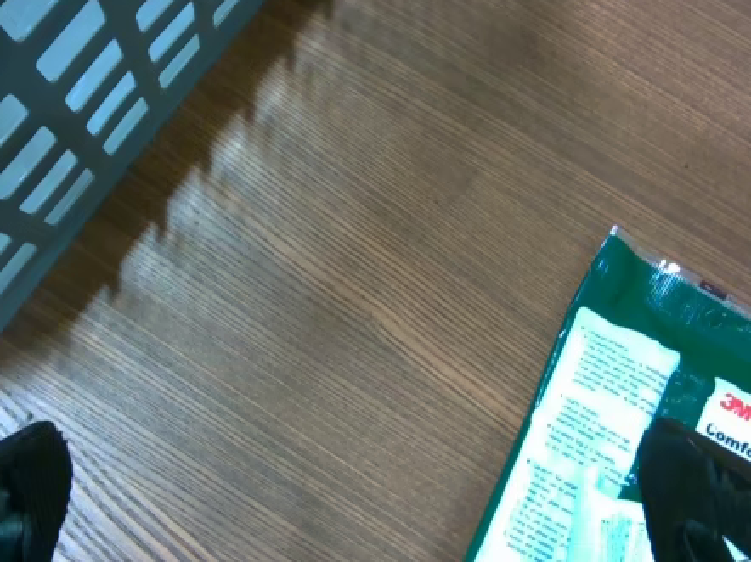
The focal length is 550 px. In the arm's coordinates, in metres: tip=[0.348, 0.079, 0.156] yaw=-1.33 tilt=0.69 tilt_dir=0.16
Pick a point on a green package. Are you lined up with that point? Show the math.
Green package: at (668, 352)
Going straight down, the gripper lands at: (330, 409)
Offset right in the image: about 0.161 m
Offset up in the image: about 0.028 m
Image right, in the arm's axes = (cos(yaw), sin(yaw)) = (cos(-1.33), sin(-1.33)) = (0.238, -0.971)
Image up, in the arm's axes = (-sin(yaw), cos(yaw)) = (0.971, 0.238)
Move = offset right * image right + offset up * image up = 0.161 * (0.238, -0.971) + 0.028 * (0.971, 0.238) = (0.066, -0.150) m
Goal = tip + move = (0.348, 0.079) + (0.066, -0.150) = (0.414, -0.071) m
Distance to move = sqrt(0.066^2 + (-0.150)^2) = 0.164 m
Lined up (within 0.02 m)? 0.164 >= 0.02, so no
